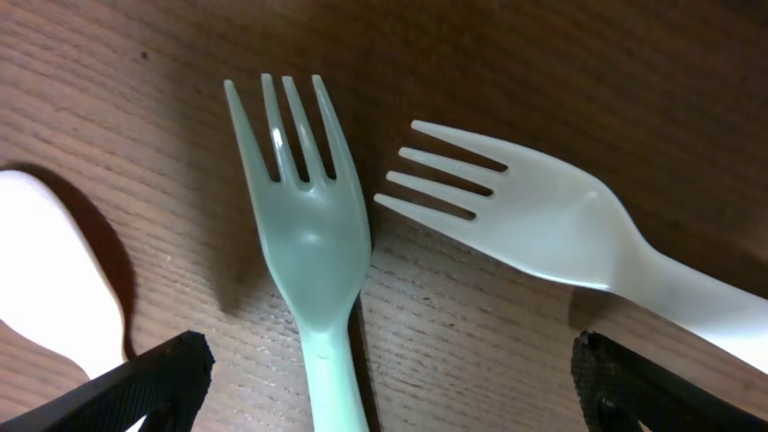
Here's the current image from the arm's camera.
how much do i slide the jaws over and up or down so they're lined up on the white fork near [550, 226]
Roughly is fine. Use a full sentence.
Along its own axes, the gripper should go toward the white fork near [550, 226] by 4 centimeters to the right and 3 centimeters up.

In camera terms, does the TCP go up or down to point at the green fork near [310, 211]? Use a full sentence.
The gripper, to aim squarely at the green fork near [310, 211], must move in the image up.

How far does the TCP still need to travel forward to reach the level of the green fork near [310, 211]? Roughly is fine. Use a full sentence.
Along the gripper's pointing direction, the green fork near [310, 211] lies ahead of the fingertips by 1 centimeter.

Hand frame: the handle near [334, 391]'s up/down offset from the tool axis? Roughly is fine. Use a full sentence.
Aligning the fingers with the handle near [334, 391], as seen in the wrist camera, takes a vertical move of 2 centimeters down.

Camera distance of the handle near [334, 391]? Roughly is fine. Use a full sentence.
Looking through the camera, the handle near [334, 391] is about 11 centimeters away.

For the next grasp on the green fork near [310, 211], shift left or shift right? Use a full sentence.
Compared with the jaws, the green fork near [310, 211] is off to the left.

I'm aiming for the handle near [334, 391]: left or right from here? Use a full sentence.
The side of the gripper that the handle near [334, 391] is on is the left.

